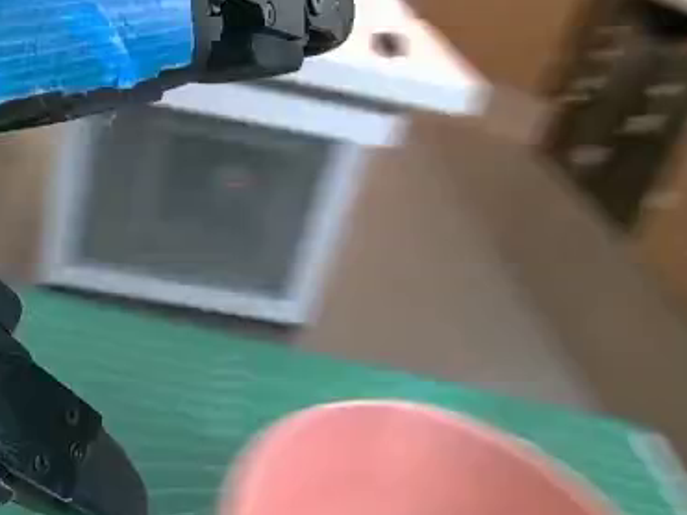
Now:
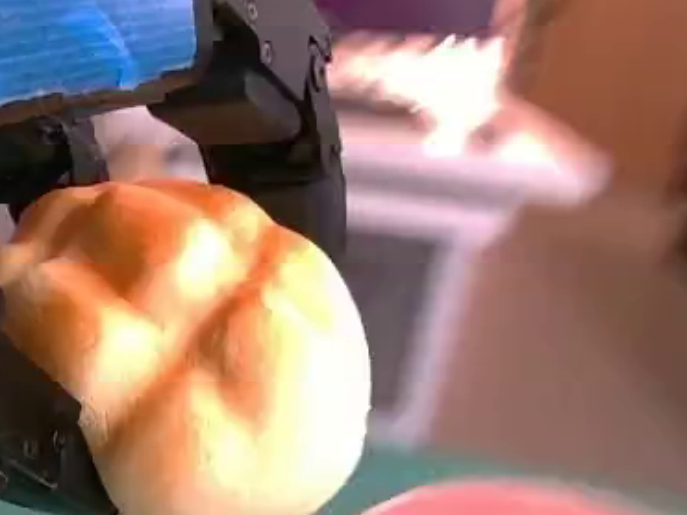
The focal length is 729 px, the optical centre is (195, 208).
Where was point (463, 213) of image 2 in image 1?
[358, 114]
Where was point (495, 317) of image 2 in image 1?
[381, 202]
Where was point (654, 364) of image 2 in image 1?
[515, 246]
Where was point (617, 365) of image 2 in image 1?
[483, 248]
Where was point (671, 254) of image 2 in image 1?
[544, 145]
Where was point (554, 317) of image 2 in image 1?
[433, 203]
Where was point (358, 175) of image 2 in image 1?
hidden
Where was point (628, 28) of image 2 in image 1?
out of view
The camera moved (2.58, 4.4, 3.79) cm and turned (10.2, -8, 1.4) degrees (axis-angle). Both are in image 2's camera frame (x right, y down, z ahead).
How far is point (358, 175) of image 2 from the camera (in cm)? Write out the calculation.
Match in image 1: hidden, so can't triangulate
Depth ≈ 112.9 cm
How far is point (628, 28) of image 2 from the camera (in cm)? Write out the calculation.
Match in image 1: out of view, so can't triangulate
Depth ≈ 331.9 cm
